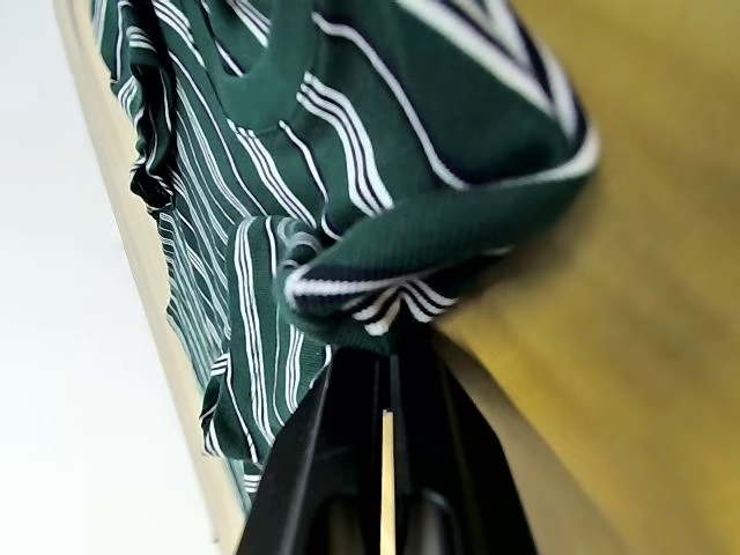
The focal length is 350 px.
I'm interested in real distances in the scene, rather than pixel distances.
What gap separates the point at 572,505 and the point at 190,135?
230 millimetres

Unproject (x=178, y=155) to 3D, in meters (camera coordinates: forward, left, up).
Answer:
(0.221, 0.124, 0.091)

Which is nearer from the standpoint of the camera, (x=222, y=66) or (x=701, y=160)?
(x=701, y=160)

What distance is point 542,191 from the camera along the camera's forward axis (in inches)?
2.13

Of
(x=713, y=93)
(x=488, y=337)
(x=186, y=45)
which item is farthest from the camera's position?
(x=186, y=45)

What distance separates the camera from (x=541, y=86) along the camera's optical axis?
0.052m

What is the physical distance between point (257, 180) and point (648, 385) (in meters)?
0.125

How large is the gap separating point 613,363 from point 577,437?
0.017 metres

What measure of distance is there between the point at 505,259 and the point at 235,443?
203 mm

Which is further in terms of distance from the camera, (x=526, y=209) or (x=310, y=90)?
(x=310, y=90)

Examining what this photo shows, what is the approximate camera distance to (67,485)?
661 mm

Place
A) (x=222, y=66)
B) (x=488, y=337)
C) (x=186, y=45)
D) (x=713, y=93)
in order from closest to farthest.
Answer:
(x=713, y=93), (x=488, y=337), (x=222, y=66), (x=186, y=45)

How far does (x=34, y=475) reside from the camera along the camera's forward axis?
2.105ft

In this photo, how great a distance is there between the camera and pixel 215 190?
0.173 m

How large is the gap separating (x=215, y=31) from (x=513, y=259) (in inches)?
4.77

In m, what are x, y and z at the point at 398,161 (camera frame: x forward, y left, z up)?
(0.067, -0.004, 0.027)

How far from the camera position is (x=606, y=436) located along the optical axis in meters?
0.068

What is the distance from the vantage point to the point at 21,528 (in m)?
0.598

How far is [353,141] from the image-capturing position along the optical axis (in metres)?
0.074

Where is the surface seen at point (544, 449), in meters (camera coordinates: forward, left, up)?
(0.069, -0.033, -0.029)

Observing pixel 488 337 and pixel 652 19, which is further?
pixel 488 337

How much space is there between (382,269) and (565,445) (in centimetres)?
4.9

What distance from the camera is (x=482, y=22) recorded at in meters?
0.053
